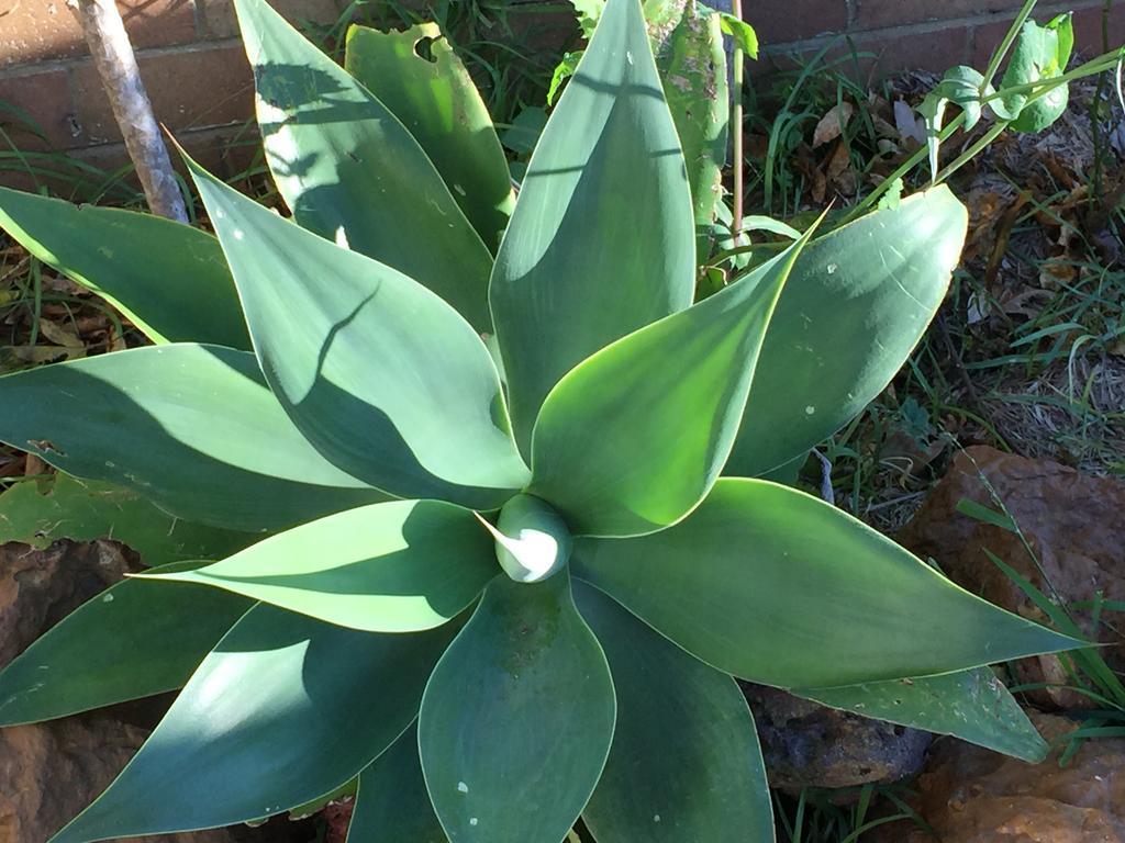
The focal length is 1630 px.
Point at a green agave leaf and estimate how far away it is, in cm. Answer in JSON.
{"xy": [800, 596], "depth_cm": 116.9}
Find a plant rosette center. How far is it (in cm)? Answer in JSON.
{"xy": [530, 539], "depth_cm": 116.8}
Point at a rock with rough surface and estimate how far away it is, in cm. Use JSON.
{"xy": [831, 743], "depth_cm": 139.1}
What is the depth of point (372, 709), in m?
1.23
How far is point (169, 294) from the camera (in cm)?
128.8
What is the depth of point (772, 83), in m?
1.94
